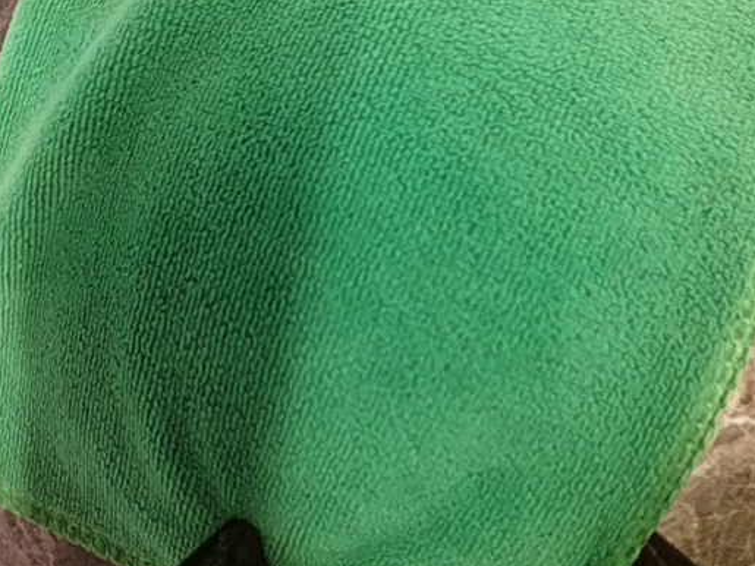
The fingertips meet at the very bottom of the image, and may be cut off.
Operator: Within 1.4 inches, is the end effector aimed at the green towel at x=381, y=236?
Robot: no
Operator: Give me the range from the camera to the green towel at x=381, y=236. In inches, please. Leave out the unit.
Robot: 3
